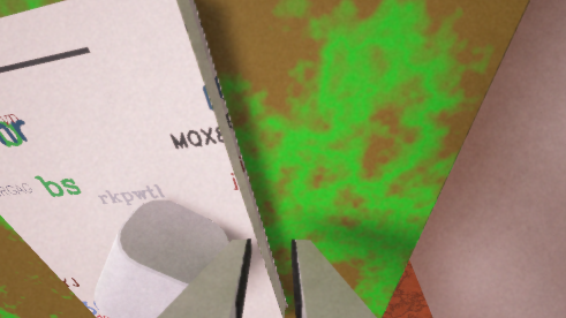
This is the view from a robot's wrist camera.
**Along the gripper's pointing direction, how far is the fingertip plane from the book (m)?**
0.016 m

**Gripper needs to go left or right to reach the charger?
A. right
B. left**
B

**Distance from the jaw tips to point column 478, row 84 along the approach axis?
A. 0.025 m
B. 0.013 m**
B

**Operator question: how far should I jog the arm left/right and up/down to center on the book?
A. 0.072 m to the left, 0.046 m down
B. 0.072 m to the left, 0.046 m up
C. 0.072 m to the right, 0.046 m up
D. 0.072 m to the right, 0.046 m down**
B

